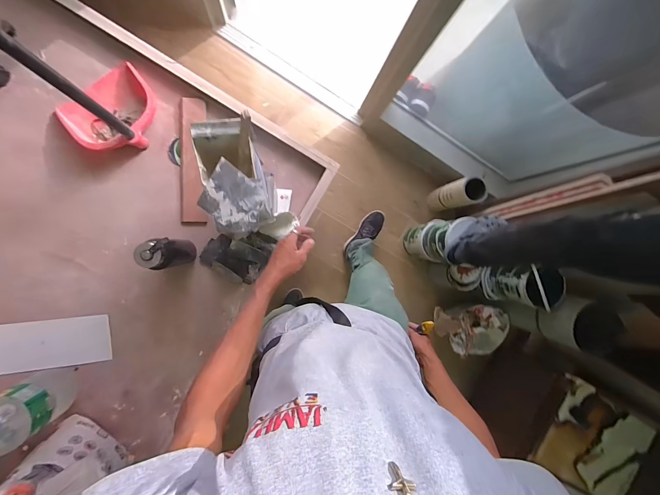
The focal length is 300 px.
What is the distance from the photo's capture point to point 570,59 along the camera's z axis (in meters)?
1.01

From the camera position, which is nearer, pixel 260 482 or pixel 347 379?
pixel 260 482

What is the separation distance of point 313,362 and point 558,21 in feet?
4.46

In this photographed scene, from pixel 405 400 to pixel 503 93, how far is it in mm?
1270

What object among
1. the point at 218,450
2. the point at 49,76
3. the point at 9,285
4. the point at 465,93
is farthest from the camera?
the point at 465,93

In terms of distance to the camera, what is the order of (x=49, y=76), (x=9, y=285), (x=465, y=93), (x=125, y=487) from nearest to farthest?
(x=125, y=487)
(x=49, y=76)
(x=9, y=285)
(x=465, y=93)

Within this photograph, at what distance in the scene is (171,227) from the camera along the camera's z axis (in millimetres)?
983

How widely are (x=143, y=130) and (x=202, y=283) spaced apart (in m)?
0.51

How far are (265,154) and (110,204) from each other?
515 mm

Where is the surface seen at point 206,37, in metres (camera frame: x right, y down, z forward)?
(-0.549, -0.934, 1.318)

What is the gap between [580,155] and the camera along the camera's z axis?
0.98 m

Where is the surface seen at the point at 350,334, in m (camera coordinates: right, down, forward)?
(0.032, 0.136, 0.461)

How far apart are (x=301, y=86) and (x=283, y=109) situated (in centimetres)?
13.6

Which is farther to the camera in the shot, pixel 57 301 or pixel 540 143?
pixel 540 143

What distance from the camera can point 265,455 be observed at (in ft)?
0.71

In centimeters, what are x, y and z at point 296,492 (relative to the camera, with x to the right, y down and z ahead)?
(-2.1, 15.8, 19.0)

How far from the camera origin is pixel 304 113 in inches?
54.43

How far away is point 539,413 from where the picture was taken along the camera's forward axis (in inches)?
44.43

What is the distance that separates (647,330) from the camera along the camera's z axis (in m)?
1.15

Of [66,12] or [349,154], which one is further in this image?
[349,154]

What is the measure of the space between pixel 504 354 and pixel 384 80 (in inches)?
57.04

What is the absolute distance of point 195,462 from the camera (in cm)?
26.8

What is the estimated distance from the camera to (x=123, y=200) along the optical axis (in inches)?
37.26
